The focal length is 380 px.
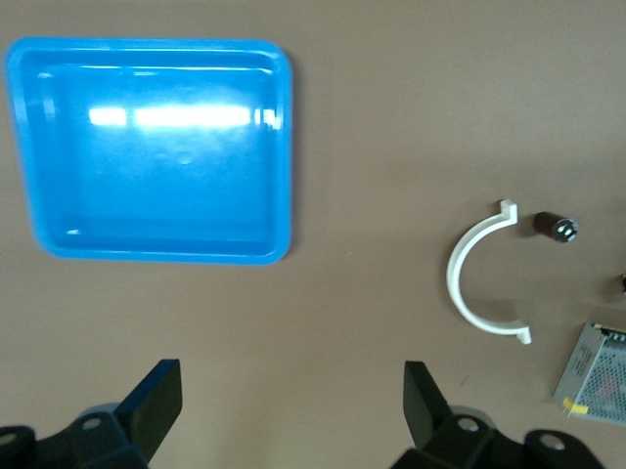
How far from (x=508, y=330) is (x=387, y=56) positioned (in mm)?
384

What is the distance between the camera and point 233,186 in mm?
485

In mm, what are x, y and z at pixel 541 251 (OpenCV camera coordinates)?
(297, 17, 496)

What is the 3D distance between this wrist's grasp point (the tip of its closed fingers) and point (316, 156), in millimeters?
350

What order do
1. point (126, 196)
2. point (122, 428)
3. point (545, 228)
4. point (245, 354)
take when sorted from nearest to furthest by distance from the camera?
point (122, 428) < point (545, 228) < point (126, 196) < point (245, 354)

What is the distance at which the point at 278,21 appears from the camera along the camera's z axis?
0.433 m

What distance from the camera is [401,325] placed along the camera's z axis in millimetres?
531

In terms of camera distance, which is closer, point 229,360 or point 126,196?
point 126,196

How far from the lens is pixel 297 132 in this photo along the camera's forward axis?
46.6 centimetres

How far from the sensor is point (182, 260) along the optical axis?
1.598 feet

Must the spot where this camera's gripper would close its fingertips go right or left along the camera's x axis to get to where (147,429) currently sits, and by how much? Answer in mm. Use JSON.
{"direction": "left", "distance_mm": 45}

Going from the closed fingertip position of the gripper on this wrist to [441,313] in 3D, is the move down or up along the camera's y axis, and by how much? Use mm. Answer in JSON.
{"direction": "down", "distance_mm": 41}

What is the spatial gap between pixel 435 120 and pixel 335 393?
405 millimetres

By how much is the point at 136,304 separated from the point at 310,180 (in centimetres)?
30.3

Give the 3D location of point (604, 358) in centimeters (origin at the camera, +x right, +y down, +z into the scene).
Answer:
(38.0, 15.7, 49.5)

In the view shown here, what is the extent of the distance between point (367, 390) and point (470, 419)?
48.8cm

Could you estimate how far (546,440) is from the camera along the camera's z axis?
9.6cm

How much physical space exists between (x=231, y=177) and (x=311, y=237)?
0.423 feet

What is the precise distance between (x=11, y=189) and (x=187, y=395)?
0.374 metres

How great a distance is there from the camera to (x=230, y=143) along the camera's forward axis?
47.1 centimetres

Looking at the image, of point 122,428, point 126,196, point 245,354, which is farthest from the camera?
point 245,354

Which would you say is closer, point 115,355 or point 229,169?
point 229,169

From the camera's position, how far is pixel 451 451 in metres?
0.091

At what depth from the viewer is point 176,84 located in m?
0.454

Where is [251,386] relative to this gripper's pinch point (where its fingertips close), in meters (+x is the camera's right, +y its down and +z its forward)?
(-0.085, 0.158, 0.399)

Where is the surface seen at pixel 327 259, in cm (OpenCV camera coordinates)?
(1.5, 2.8, 50.8)

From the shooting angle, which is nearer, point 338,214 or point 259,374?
point 338,214
